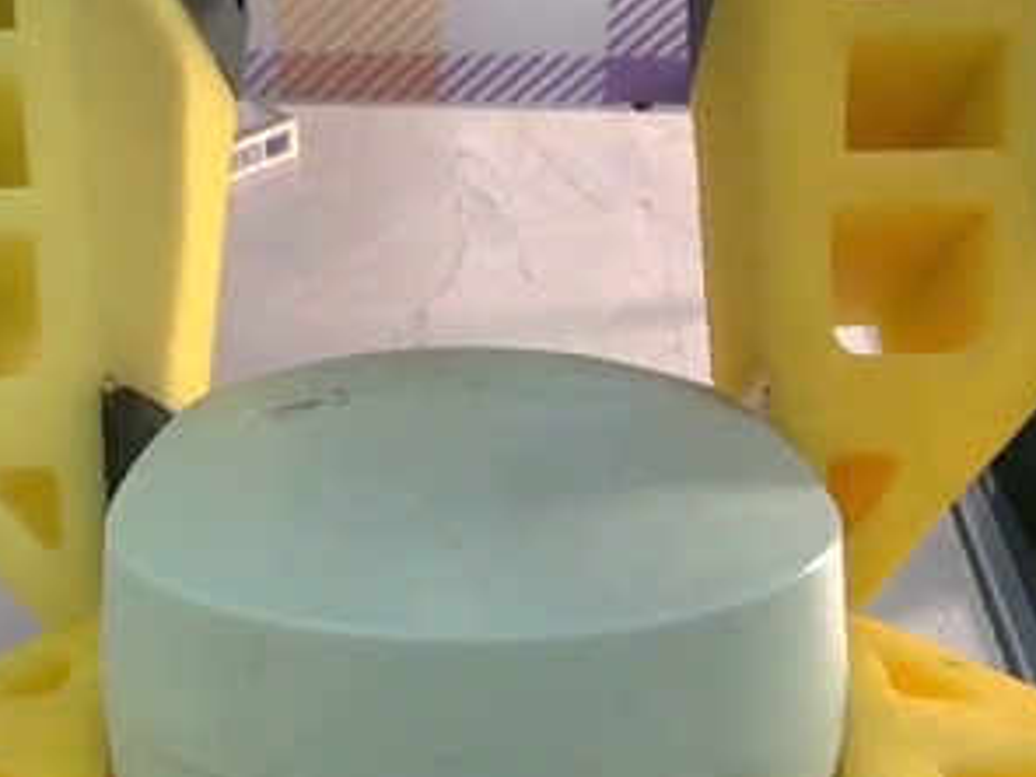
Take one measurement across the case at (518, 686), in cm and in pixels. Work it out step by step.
Physical size ≈ 3.8 cm
Edge pixels: (103, 686), (845, 686)
Apparent size = 845 - 103 = 742 px
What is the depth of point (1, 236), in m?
0.09
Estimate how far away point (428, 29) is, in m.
0.73
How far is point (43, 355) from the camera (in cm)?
9.3
